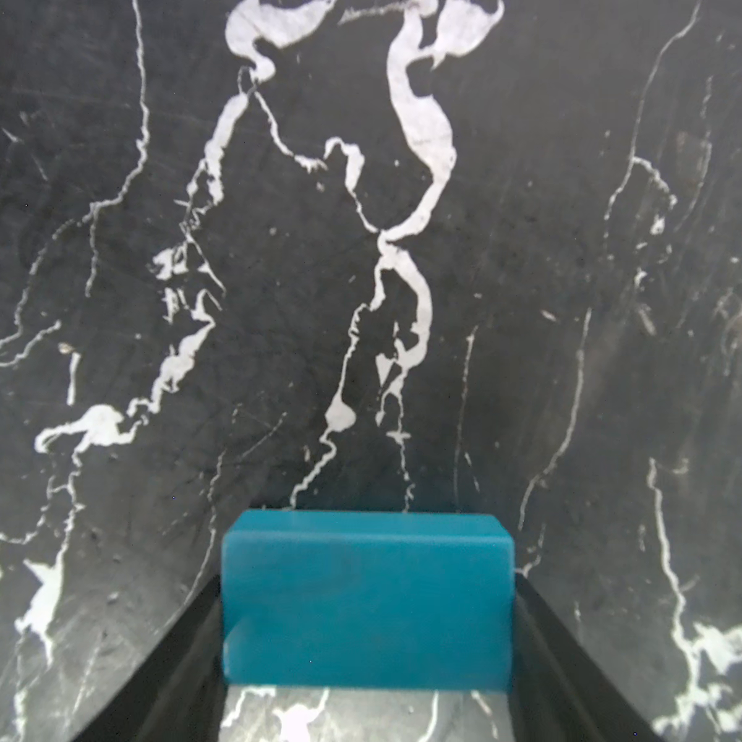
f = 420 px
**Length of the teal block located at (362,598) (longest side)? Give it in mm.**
57 mm

